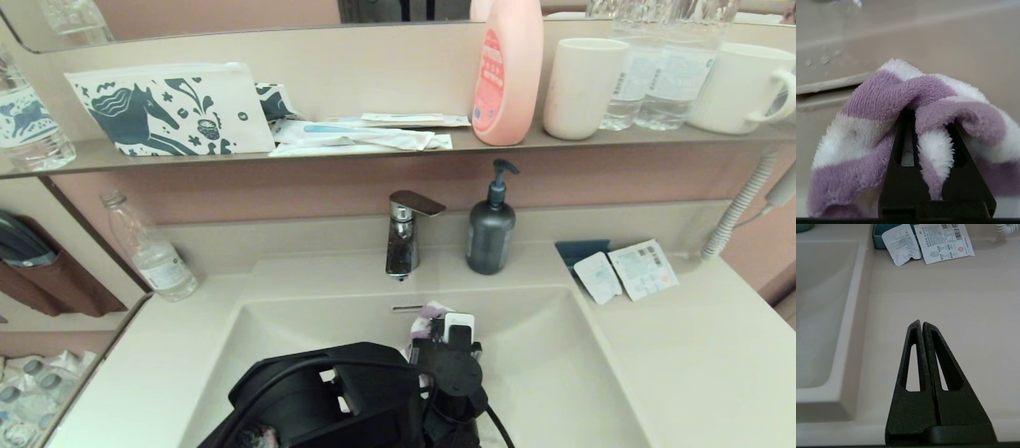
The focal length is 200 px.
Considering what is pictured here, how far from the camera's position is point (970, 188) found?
7.3 cm

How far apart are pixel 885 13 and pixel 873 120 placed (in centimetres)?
5.8

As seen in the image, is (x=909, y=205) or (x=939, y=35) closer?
(x=909, y=205)

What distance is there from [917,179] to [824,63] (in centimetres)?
8.7

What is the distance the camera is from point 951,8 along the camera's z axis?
0.102 m

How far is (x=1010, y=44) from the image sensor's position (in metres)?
0.109

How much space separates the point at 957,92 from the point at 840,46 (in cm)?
7.0

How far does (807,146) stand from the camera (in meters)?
0.157

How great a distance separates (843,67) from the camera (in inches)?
4.69

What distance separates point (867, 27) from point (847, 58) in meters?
0.021

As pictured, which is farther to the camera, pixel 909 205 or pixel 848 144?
pixel 848 144

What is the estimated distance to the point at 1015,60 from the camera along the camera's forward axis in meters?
0.114

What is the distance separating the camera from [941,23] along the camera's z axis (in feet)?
0.344

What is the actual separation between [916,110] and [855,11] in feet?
0.215

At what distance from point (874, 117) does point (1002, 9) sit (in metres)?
0.085

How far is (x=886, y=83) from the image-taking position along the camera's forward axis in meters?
0.111

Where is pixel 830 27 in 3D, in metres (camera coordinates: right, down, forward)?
(-0.045, -0.049, 0.116)

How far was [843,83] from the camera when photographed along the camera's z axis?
0.126 meters

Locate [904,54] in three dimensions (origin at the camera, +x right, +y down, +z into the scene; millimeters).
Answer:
(-2, -33, 114)

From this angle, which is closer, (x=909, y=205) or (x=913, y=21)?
(x=909, y=205)

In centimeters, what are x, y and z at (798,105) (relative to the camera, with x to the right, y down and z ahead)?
(-7.7, -0.5, 14.0)
